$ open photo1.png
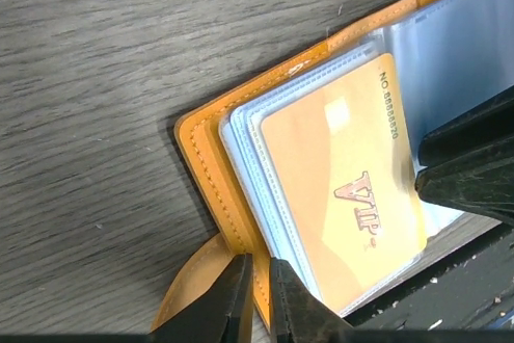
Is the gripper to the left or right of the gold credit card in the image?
Left
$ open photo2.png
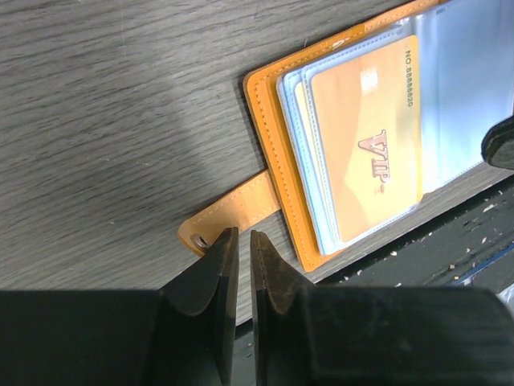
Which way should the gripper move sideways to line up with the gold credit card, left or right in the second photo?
Right
